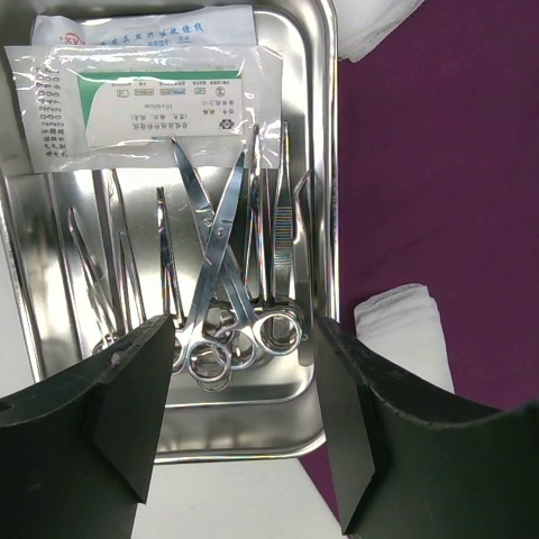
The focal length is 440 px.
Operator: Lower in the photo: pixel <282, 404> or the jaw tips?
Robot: pixel <282, 404>
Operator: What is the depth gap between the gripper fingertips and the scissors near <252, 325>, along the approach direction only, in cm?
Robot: about 5.7 cm
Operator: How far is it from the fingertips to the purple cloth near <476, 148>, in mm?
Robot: about 175 mm
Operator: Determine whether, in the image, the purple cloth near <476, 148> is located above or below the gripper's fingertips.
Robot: above
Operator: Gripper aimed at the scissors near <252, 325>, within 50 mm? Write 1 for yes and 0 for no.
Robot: 0
